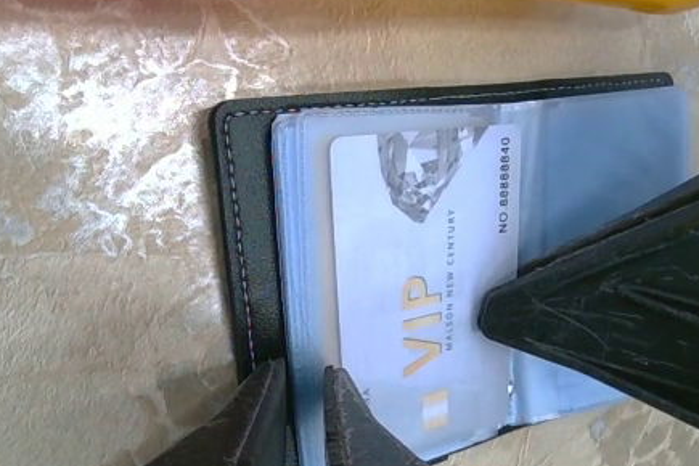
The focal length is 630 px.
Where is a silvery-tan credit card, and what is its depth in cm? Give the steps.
Pixel: (425, 198)
Opposite edges: (424, 130), (438, 454)
Apparent size = sqrt((438 - 424)**2 + (454 - 130)**2) = 324 px
Actual size ~ 8.8 cm
Distance = focal length * actual size / apparent size = 630 * 8.8 / 324 = 17.1 cm
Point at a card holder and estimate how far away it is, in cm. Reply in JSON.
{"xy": [241, 122], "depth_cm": 13.7}
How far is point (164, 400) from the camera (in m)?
0.142
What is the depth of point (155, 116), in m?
0.133
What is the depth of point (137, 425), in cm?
14.0
